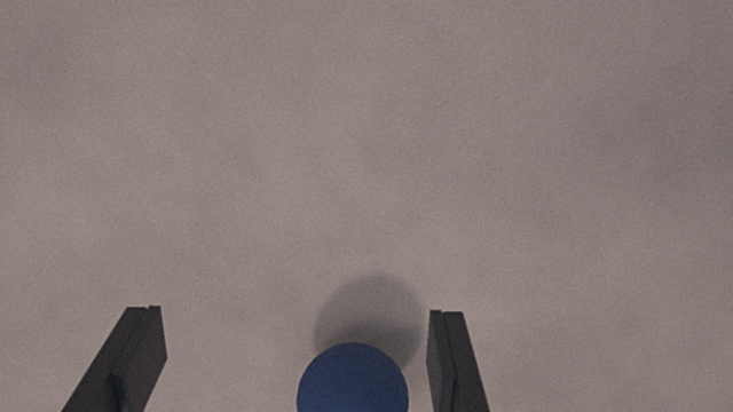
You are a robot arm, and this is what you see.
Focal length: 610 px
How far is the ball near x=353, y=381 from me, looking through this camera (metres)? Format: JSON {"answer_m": 0.198}
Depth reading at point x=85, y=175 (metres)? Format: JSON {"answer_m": 0.206}
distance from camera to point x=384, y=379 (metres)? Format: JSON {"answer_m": 0.202}
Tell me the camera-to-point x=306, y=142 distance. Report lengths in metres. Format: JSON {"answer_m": 0.201}
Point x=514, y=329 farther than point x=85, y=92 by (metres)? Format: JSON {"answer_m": 0.032}
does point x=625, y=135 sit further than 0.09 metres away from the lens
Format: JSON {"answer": true}
